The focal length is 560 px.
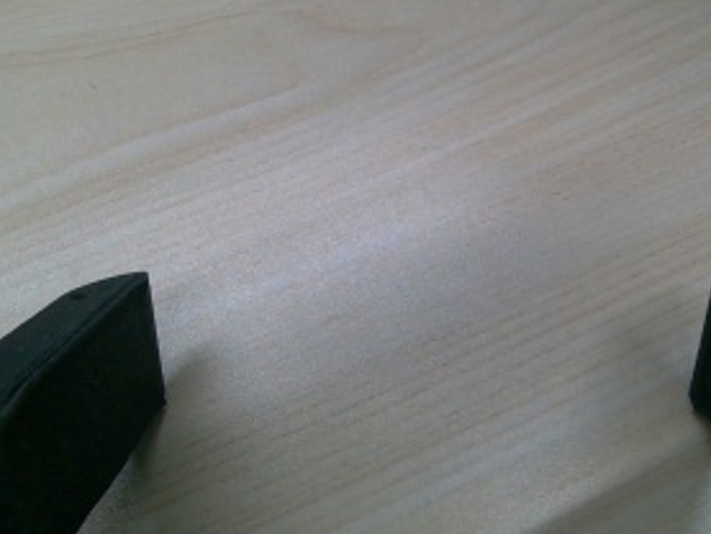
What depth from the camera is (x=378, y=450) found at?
11.0cm

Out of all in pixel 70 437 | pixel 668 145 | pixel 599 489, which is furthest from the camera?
pixel 668 145

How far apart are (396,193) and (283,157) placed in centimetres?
3.1

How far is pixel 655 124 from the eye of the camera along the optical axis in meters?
0.148

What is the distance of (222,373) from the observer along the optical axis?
4.59 inches

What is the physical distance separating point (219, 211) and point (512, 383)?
79 mm

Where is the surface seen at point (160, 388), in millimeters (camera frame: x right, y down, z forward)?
(-33, 21, 97)

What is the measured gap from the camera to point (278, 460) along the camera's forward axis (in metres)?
0.109

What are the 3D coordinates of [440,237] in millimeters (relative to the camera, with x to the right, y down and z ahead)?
(20, -7, 134)

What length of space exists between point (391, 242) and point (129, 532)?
7.9 cm

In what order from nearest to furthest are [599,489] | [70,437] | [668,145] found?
1. [70,437]
2. [599,489]
3. [668,145]

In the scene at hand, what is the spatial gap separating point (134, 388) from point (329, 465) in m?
0.042

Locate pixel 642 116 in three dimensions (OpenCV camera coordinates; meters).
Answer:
(0.079, -0.041, 0.149)

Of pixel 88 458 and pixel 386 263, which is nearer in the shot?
pixel 88 458

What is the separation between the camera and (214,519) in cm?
10.5

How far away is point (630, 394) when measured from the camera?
115 millimetres

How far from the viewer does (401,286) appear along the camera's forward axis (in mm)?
127

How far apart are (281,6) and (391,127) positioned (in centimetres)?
5.7

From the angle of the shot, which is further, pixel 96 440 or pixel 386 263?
pixel 386 263

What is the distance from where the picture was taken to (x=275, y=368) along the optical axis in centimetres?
11.7

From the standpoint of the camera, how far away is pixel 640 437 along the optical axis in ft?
0.361

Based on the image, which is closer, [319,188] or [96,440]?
[96,440]

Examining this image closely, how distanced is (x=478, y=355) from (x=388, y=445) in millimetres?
27
